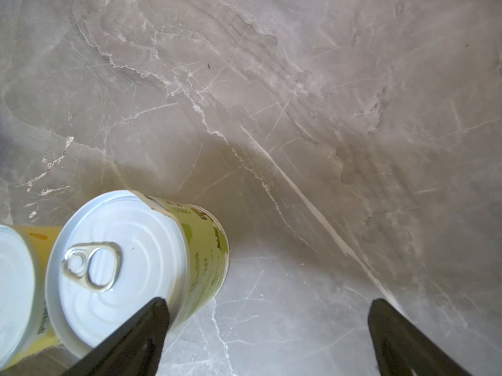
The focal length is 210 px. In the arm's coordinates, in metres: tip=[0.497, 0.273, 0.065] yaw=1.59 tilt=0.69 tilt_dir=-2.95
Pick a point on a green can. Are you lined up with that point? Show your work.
Green can: at (206, 251)
Going straight down, the gripper lands at: (277, 284)
Gap right in the image ≈ -0.038 m
Gap up in the image ≈ 0.023 m
Image right, in the arm's axes = (cos(yaw), sin(yaw)) = (cos(1.59), sin(1.59)) = (-0.019, 1.000)
Image up, in the arm's axes = (-sin(yaw), cos(yaw)) = (-1.000, -0.019)
Move = gap right · image right + gap up · image up = -0.038 · (-0.019, 1.000) + 0.023 · (-1.000, -0.019) = (-0.022, -0.038) m
New position = tip + move = (0.497, 0.273) + (-0.022, -0.038) = (0.475, 0.235) m
Distance to move = √((-0.022)² + (-0.038)²) = 0.044 m
Lined up (within 0.02 m)? 0.044 ≥ 0.02, so no
